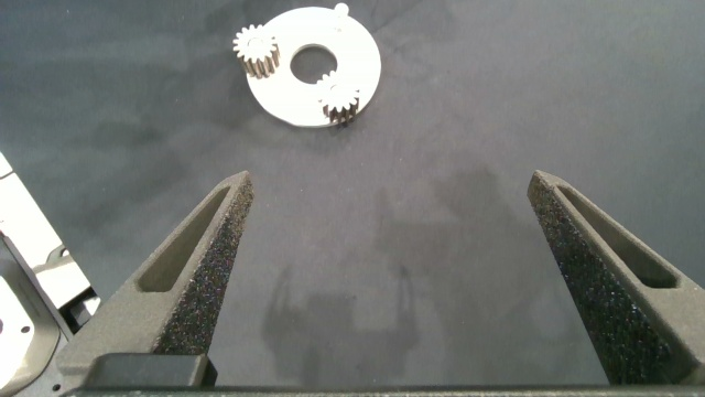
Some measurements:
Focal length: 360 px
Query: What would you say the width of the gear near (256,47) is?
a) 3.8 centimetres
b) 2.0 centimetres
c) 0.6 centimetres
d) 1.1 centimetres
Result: a)
